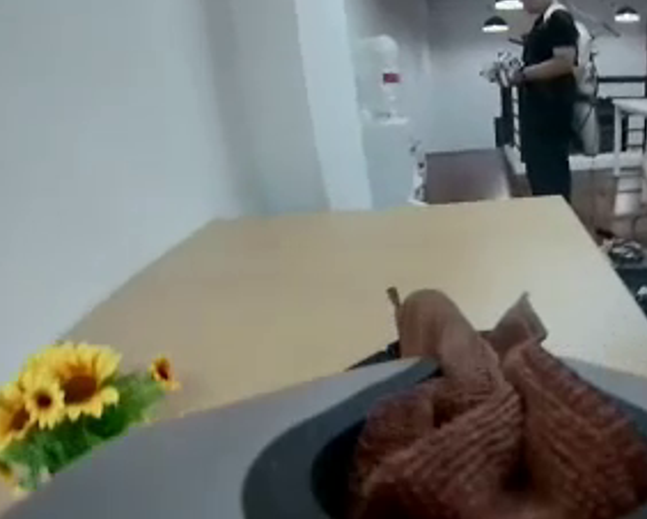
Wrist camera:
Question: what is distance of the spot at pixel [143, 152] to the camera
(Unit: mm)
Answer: That's 861 millimeters.

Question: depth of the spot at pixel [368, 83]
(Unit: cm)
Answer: Looks like 162.5 centimeters.

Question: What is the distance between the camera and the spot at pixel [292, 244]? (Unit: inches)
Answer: About 31.1 inches.

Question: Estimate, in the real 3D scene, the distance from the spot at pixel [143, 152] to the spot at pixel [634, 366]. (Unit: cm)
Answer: Close to 103.7 centimeters.

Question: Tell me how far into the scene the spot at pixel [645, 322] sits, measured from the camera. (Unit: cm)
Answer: Depth: 30.6 centimeters.

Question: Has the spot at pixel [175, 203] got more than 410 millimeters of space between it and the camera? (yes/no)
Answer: yes

